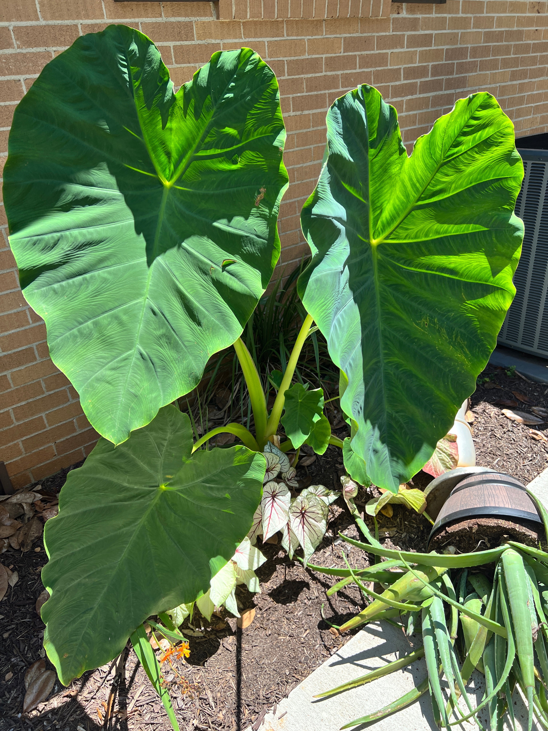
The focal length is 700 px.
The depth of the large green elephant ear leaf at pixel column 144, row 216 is 1.6 m.
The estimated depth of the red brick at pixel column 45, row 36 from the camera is 1.9 m.
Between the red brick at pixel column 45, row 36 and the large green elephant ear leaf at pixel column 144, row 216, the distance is 0.8 m.
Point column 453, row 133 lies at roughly 1.5 m from the camera.
